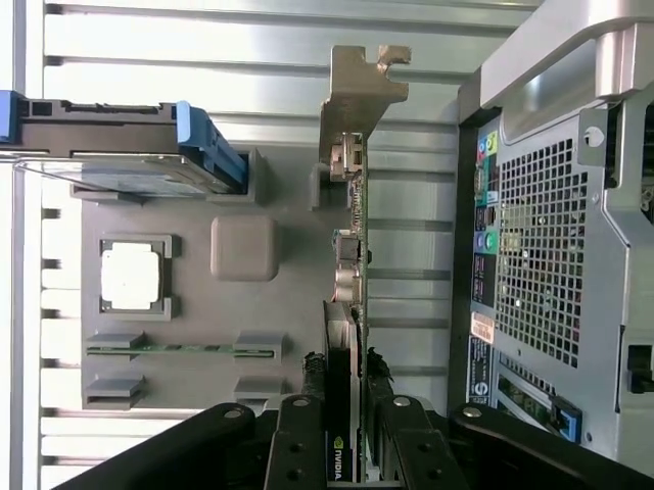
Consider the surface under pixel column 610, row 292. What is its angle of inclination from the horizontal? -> around 88°
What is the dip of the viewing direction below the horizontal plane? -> around 88°
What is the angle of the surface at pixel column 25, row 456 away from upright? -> around 90°
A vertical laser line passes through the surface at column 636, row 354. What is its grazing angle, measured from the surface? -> around 88°
